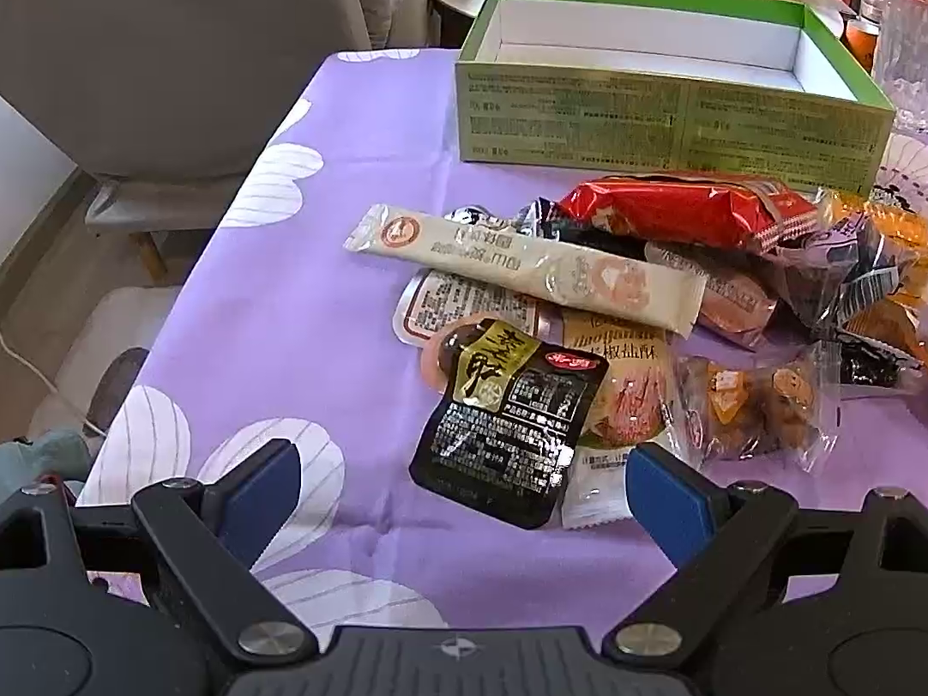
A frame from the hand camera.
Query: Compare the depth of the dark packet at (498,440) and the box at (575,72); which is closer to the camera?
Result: the dark packet
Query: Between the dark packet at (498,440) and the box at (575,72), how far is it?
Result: 220 millimeters
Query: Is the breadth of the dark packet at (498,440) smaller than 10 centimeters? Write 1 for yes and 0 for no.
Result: 1
